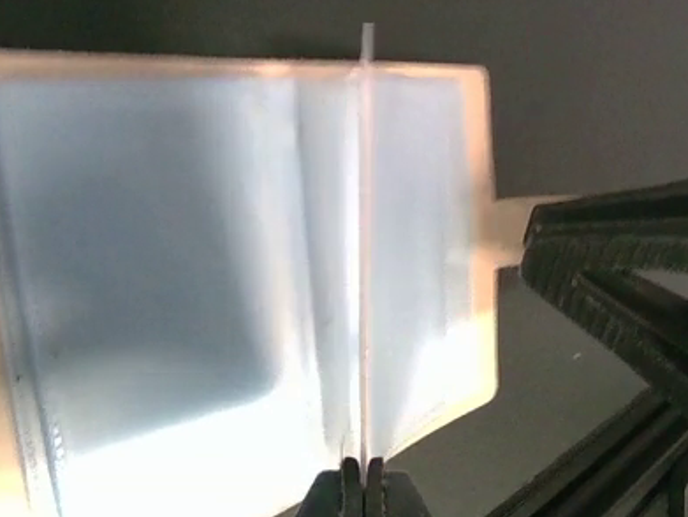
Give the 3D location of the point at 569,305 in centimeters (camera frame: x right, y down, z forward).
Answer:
(6.1, 1.3, 18.6)

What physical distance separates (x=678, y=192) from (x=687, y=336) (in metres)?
0.039

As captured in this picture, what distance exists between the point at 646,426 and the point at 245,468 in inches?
9.46

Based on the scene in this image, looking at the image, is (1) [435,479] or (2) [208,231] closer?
(2) [208,231]

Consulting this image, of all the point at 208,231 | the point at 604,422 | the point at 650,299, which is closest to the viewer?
the point at 208,231

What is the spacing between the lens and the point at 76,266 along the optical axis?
0.406 ft

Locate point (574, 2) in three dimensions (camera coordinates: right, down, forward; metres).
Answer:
(0.083, -0.092, 0.245)

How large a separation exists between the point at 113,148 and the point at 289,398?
0.222 ft

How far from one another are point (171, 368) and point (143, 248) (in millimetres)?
25

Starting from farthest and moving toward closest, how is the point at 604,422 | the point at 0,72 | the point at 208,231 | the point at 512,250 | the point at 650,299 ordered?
the point at 604,422
the point at 512,250
the point at 650,299
the point at 208,231
the point at 0,72

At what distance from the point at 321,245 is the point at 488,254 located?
7.0cm

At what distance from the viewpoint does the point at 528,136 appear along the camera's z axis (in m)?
0.230

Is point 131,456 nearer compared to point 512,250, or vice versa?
point 131,456

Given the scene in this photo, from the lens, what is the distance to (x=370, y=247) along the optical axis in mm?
173

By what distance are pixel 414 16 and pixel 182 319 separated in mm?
104

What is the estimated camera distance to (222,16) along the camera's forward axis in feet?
0.472

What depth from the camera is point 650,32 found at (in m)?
0.292

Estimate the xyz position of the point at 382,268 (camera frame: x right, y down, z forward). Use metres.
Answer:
(0.010, 0.002, 0.176)

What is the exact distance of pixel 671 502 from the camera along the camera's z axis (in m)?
0.344

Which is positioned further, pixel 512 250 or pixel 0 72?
pixel 512 250

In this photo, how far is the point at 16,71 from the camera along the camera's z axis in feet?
0.378

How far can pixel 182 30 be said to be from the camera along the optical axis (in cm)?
13.7

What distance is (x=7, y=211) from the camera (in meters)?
0.116
